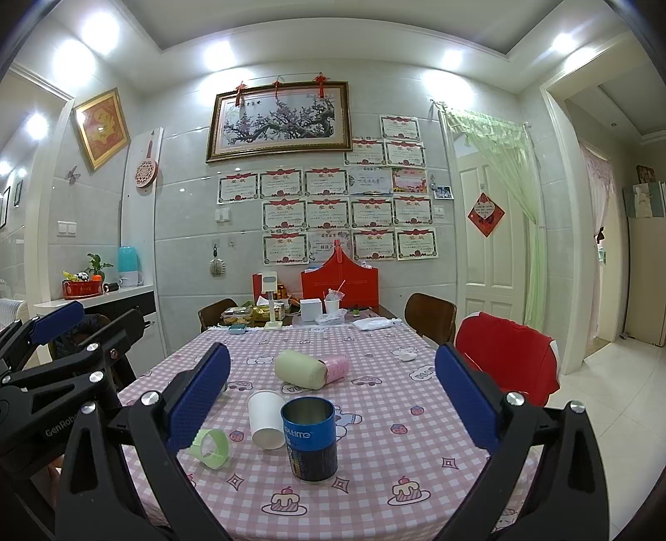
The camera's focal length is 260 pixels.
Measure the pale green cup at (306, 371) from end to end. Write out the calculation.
Actual size ≈ 12.2 cm
Edges: (274, 360), (326, 379)
Size in pixels = √((326 − 274)² + (379 − 360)²) = 55 px
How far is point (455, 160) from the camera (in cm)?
154.0
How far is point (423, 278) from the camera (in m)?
1.58
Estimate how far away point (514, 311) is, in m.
1.89
